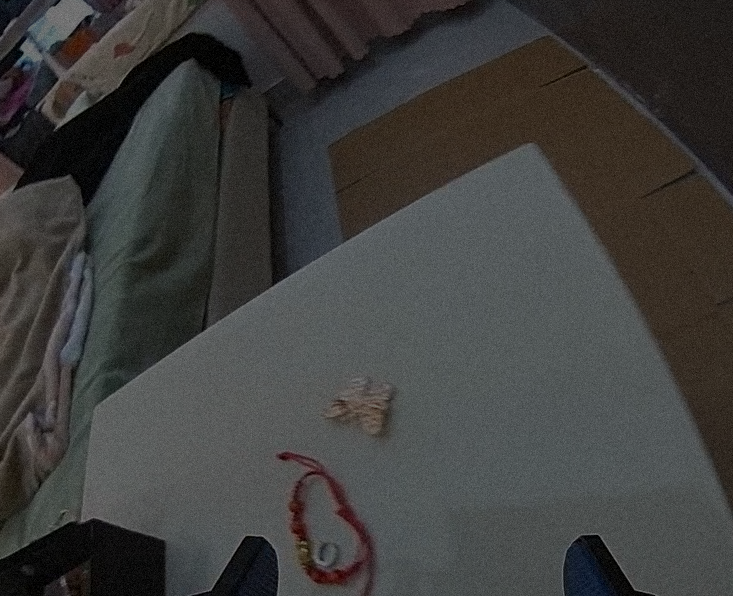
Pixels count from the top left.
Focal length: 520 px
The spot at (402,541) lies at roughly 8.3 in from the camera.
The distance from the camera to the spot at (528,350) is 9.0 in.
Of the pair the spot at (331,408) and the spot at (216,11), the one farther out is the spot at (216,11).
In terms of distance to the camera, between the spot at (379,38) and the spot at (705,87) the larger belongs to the spot at (379,38).
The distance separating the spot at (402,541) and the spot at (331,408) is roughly 3.4 in.
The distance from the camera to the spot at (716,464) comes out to 19.2 in.
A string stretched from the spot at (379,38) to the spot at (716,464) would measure 65.3 in.
